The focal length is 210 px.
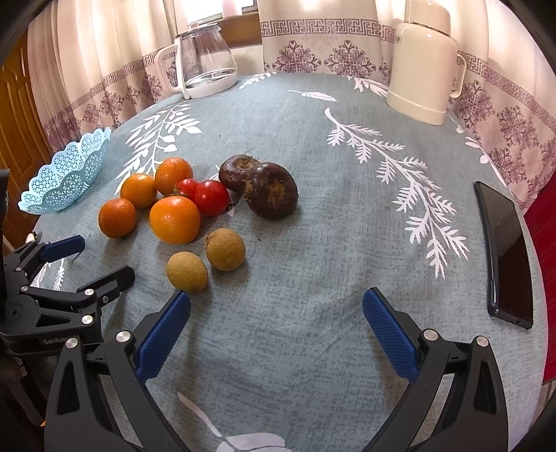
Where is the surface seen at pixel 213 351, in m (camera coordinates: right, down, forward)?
(-0.035, 0.069, 0.104)

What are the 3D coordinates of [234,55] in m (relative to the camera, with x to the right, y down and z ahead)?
(-0.139, -0.584, 0.534)

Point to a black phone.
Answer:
[506,257]

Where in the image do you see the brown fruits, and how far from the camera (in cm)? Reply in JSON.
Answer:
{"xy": [271, 190], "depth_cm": 15.2}

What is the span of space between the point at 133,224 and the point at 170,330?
0.404 feet

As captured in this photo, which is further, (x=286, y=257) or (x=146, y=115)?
(x=146, y=115)

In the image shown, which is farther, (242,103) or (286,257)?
(242,103)

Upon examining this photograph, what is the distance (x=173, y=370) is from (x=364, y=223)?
16.5 cm

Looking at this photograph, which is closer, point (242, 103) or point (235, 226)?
point (235, 226)

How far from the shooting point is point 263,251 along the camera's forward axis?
147 mm

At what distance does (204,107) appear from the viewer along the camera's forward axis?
0.35 metres

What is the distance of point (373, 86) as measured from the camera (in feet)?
1.24

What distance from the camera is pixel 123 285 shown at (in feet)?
0.41

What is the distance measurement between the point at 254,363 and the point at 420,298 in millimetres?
110

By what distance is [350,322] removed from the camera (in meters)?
0.11

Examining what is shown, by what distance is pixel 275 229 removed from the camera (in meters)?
0.16

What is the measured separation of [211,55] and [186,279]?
53.4 cm

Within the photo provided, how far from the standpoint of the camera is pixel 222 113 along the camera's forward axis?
31.6 centimetres

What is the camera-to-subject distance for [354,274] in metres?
0.13
